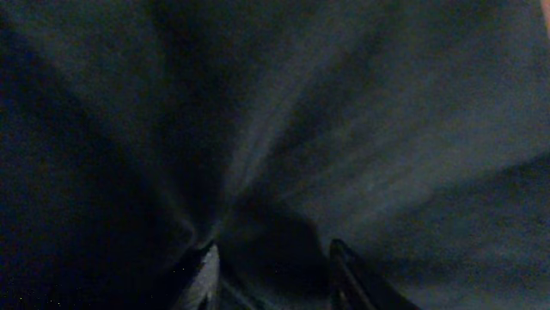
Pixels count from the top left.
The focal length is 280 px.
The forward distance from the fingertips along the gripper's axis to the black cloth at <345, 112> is 3.7 cm.
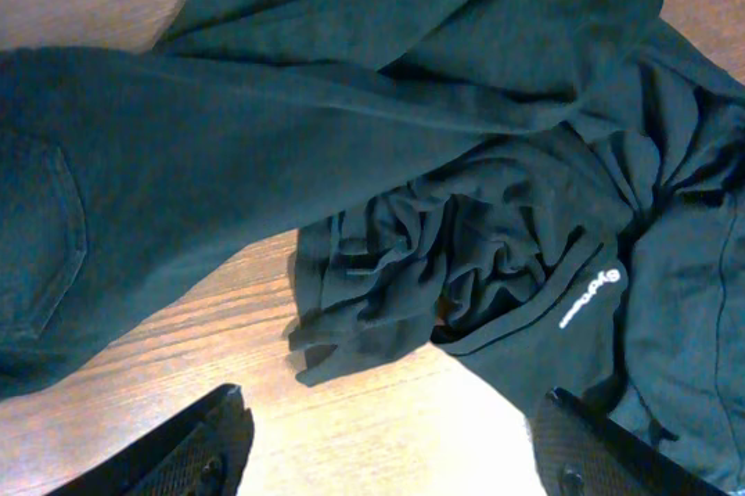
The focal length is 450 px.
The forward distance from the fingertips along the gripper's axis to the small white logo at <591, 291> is 17.5 cm.
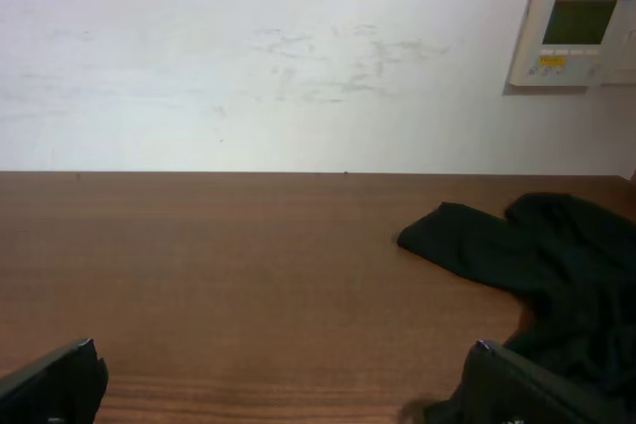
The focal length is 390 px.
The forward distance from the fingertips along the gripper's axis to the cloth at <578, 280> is 24.1 cm.
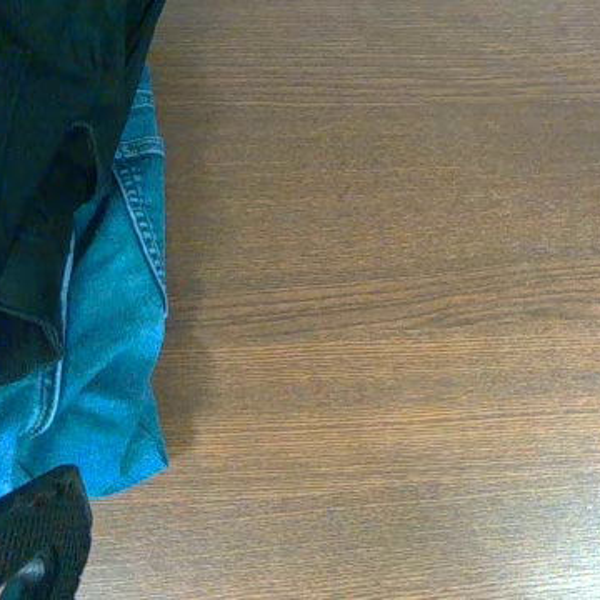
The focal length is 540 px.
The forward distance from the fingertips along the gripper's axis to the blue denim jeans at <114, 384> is 17.8 cm.
